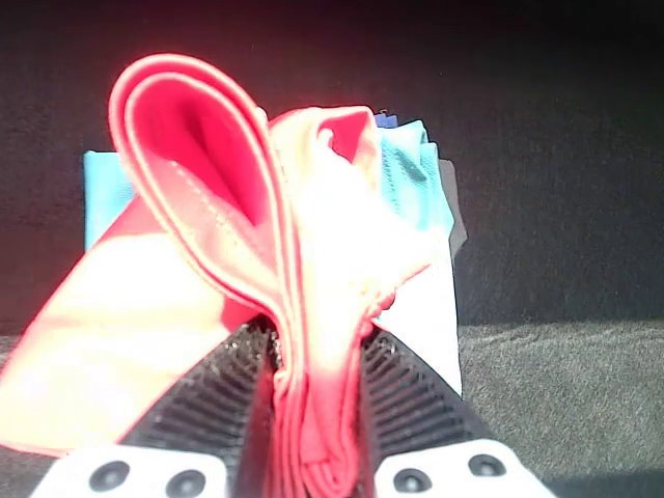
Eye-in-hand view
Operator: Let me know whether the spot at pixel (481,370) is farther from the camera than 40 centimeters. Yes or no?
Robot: no
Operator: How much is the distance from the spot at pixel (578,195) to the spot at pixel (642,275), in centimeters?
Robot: My estimate is 8.1 centimeters.
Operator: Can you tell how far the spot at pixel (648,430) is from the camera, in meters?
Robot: Its depth is about 0.347 meters.
